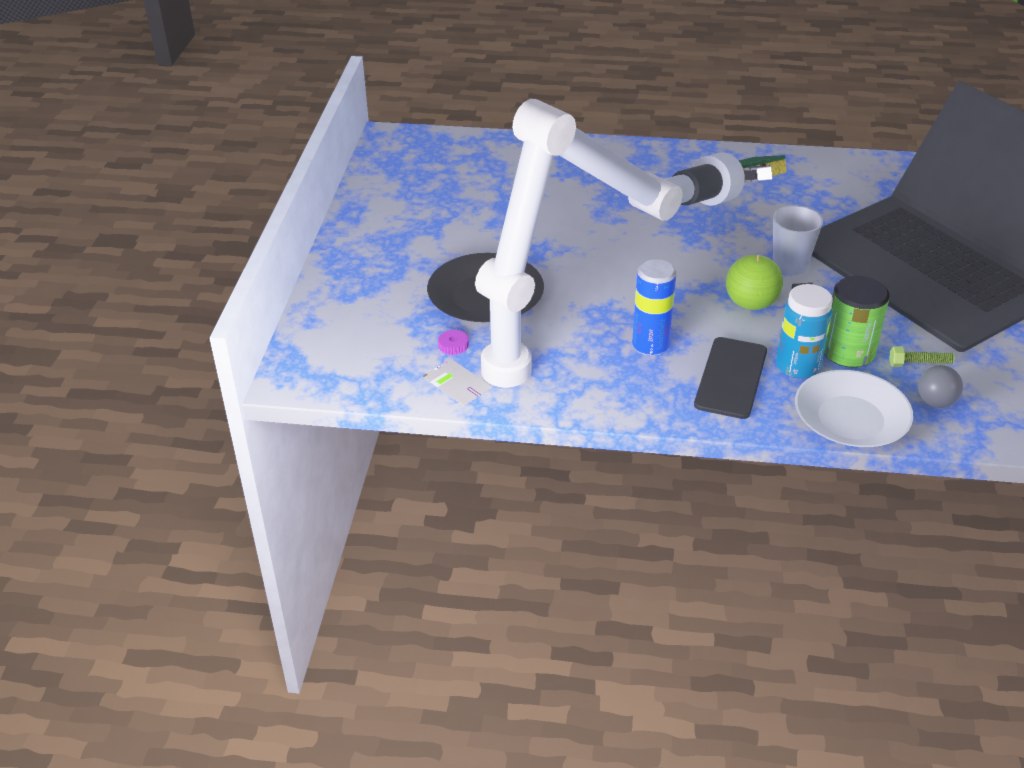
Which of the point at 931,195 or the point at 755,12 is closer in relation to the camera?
the point at 931,195

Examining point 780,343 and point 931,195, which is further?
point 931,195

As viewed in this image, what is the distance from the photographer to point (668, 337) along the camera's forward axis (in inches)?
66.81

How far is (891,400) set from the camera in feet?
5.29

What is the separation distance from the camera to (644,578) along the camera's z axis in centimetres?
224.1

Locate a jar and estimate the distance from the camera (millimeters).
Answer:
(804, 331), 1608 millimeters

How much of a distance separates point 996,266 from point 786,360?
0.43m

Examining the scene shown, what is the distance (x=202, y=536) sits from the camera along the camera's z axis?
2.33 metres

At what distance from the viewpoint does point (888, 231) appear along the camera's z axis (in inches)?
75.51

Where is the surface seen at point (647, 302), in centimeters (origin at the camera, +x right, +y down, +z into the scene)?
(18.4, -11.1, 164.5)

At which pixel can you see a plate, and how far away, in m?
(854, 408), 1.615 m

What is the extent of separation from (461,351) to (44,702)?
0.99 meters

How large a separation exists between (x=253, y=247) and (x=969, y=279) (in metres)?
1.84

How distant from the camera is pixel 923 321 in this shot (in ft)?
5.72

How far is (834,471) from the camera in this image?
8.029 feet

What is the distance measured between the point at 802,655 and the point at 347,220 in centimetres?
108.1

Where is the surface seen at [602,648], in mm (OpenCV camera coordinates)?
(159, 464, 2122)

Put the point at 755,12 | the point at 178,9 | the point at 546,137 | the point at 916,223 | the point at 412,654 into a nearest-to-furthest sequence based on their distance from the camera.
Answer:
1. the point at 546,137
2. the point at 916,223
3. the point at 412,654
4. the point at 178,9
5. the point at 755,12

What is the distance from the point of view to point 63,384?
2.67m
